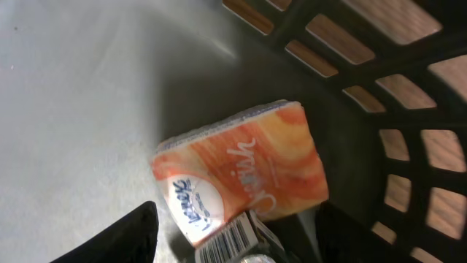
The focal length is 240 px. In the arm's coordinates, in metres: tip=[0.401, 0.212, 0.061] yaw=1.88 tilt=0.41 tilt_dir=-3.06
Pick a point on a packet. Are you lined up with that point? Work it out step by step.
Packet: at (241, 165)
Where the gripper would land: (231, 206)
Offset right in the picture ≈ 0.004 m
Offset up in the picture ≈ 0.019 m
Picture right, in the arm's axes = (cos(yaw), sin(yaw)) = (cos(1.88), sin(1.88)) = (-0.304, 0.953)
Picture up, in the arm's axes = (-sin(yaw), cos(yaw)) = (-0.953, -0.304)
Move = offset right · picture right + offset up · picture up = 0.004 · (-0.304, 0.953) + 0.019 · (-0.953, -0.304) = (-0.019, -0.002) m
Target = tip + move = (0.401, 0.212) + (-0.019, -0.002) = (0.382, 0.210) m
Length of the move = √((-0.019)² + (-0.002)²) = 0.019 m
Lined up (within 0.02 m)? 0.019 < 0.02, so yes
